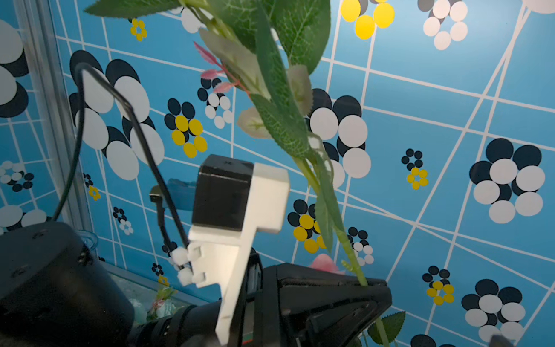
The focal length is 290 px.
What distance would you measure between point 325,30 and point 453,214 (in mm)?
471

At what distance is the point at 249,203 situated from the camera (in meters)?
0.15

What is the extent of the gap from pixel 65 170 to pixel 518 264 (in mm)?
1023

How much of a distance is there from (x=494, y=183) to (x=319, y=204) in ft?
1.42

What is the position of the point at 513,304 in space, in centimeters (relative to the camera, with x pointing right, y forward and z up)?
(44.9, 45.3, -23.4)

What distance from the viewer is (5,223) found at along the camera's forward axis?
30.39 inches

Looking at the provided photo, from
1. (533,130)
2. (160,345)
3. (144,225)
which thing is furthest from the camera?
(144,225)

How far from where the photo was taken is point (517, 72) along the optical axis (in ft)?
1.20

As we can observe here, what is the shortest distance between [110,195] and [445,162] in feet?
2.62

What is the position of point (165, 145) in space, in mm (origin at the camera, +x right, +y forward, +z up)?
(-235, 704, 55)

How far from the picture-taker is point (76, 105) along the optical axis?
0.78m

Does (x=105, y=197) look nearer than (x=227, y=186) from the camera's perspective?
No

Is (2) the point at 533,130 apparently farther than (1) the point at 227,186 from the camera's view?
Yes

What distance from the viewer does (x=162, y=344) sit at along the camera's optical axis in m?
0.18

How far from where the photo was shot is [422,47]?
42.0 centimetres

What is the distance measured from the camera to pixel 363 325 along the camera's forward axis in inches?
7.39

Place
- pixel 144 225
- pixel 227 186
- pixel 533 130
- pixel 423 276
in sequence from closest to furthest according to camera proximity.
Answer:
1. pixel 227 186
2. pixel 533 130
3. pixel 423 276
4. pixel 144 225

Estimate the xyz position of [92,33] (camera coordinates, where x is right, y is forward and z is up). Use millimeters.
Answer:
(-364, 696, 263)

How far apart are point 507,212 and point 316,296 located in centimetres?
44.2

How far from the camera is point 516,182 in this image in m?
0.40

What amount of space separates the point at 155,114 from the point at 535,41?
2.308 feet

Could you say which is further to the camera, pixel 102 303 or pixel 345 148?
pixel 345 148

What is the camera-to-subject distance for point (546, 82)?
1.152 ft
